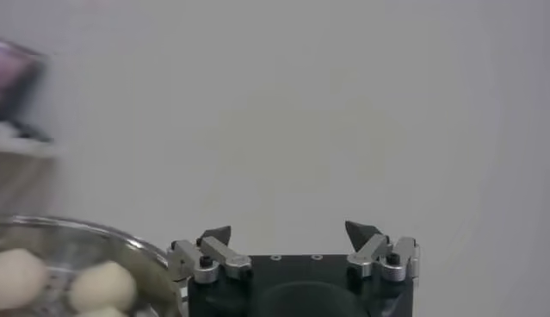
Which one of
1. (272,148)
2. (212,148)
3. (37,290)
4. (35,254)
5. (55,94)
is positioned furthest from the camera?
(55,94)

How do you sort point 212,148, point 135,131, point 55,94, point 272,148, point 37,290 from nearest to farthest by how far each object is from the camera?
point 37,290 < point 272,148 < point 212,148 < point 135,131 < point 55,94

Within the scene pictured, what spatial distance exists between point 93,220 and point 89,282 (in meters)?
0.42

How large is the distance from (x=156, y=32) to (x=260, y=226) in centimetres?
61.1

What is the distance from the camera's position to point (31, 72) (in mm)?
906

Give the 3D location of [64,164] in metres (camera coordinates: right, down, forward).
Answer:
(-0.600, 0.019, 0.805)

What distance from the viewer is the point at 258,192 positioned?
0.59 meters

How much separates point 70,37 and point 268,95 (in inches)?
29.65

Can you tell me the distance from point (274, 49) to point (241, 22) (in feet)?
0.40

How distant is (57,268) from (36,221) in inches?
2.81

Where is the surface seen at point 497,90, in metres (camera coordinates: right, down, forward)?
(0.395, -0.120, 0.499)

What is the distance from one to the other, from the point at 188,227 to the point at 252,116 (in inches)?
11.34

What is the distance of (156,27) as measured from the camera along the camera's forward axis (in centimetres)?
79.3

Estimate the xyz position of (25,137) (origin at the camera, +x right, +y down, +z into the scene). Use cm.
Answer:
(-69.0, -5.8, 78.0)

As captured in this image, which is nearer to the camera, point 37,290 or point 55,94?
point 37,290

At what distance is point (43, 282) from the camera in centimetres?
35.7

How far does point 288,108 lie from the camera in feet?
1.98

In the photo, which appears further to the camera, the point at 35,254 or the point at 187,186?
the point at 187,186

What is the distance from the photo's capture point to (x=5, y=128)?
796 millimetres

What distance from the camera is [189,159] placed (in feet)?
2.21

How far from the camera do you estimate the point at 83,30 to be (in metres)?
0.90

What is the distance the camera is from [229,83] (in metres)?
0.67
